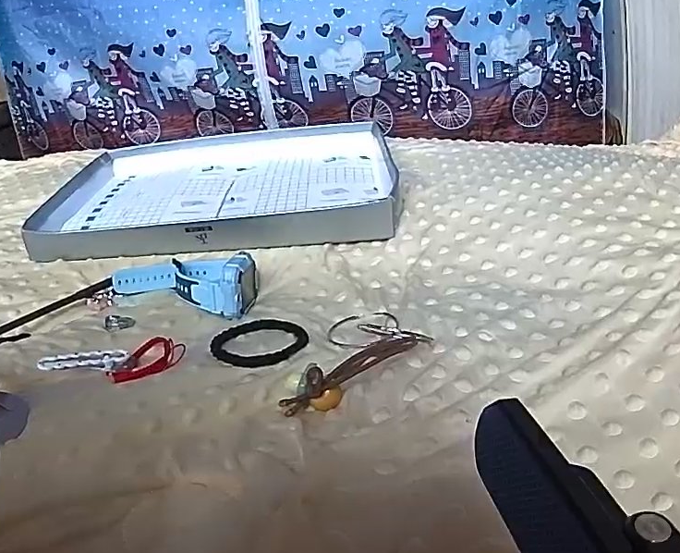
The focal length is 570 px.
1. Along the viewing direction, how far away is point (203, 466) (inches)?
9.7
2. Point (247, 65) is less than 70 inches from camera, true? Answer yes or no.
Yes.
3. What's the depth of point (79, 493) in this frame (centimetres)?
22.3
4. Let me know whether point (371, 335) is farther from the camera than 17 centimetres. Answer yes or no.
Yes.
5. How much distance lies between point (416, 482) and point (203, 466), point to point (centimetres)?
9.6
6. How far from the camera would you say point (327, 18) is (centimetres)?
110.4
